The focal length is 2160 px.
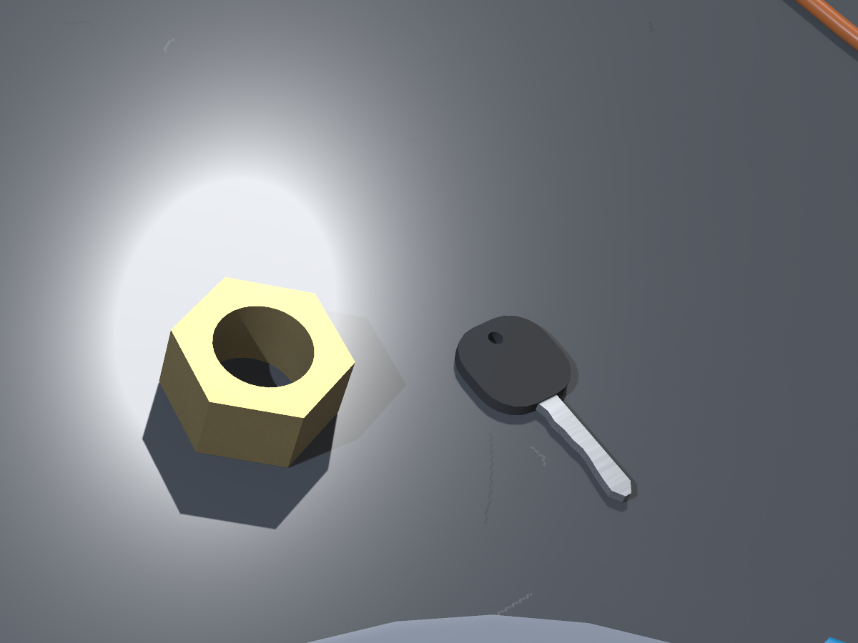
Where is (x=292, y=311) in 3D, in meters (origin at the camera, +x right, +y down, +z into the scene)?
(-0.033, -0.002, 0.521)

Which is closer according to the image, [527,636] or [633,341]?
[527,636]

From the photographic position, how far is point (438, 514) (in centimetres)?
51.9

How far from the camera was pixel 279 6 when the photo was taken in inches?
24.36

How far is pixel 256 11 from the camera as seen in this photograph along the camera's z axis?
615 millimetres

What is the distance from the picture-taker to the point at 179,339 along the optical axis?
508 millimetres

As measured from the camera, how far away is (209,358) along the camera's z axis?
506 millimetres

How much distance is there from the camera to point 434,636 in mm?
479

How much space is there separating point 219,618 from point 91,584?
0.03 meters

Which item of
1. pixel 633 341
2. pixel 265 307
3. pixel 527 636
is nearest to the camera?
pixel 527 636

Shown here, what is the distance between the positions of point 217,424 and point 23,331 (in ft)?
0.19

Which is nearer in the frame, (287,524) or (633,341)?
(287,524)

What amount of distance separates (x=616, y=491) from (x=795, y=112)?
164 millimetres

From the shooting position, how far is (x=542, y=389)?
1.793ft

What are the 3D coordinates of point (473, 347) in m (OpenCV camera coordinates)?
(0.011, 0.007, 0.550)

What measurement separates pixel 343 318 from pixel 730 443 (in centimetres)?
10.4

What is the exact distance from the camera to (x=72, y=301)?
0.53 meters

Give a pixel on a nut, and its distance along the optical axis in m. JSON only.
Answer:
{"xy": [268, 338], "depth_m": 0.529}
